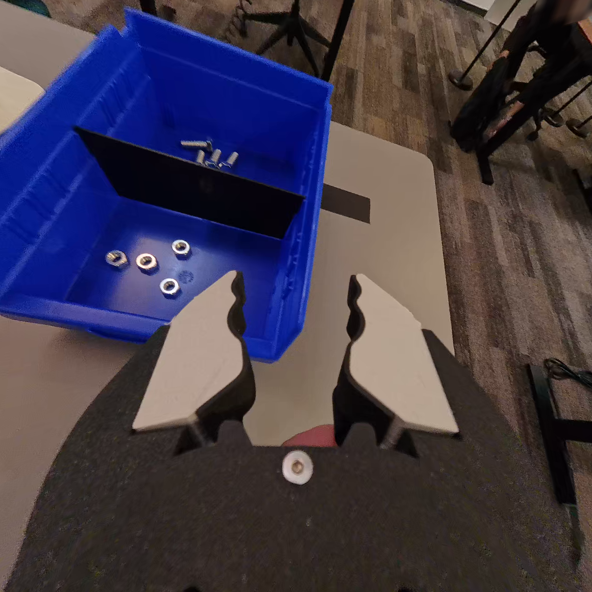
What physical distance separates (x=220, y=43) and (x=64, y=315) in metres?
0.294

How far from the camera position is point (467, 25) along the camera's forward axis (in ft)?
9.301

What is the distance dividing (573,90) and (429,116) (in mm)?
2262

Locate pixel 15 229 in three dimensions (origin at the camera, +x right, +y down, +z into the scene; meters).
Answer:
(-0.199, -0.047, 0.177)

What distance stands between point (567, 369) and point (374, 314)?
179.8cm

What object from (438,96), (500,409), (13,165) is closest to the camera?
(13,165)

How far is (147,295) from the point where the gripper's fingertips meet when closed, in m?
0.177

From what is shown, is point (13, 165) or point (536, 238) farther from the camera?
point (536, 238)

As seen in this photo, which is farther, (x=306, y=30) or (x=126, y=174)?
(x=306, y=30)

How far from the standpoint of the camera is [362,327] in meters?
0.091

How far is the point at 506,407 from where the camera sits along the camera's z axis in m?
1.134

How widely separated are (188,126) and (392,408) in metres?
0.397

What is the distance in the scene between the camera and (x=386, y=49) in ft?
7.032

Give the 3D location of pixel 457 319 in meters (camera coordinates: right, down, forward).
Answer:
(0.813, 0.119, 1.248)

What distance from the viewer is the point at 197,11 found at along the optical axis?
1668 mm

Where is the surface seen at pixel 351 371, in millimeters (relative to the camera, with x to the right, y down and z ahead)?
(17, 22, 73)

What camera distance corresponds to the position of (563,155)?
220.4cm

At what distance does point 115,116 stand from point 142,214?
93 millimetres

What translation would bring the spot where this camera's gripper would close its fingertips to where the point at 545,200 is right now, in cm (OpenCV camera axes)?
(185.5, -69.7, 170.6)

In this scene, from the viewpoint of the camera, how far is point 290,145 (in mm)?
330

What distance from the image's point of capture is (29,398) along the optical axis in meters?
0.194

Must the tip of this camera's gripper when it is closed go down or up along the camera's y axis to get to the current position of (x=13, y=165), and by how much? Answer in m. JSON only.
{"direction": "up", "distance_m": 0.078}

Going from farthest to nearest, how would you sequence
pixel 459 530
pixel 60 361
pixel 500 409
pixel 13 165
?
1. pixel 500 409
2. pixel 60 361
3. pixel 13 165
4. pixel 459 530

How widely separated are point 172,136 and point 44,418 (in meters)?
0.328

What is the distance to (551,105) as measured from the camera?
97.64 inches

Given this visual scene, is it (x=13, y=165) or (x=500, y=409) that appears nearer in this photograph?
(x=13, y=165)

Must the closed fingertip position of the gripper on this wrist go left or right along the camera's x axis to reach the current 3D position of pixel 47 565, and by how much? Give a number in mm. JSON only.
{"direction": "left", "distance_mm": 41}
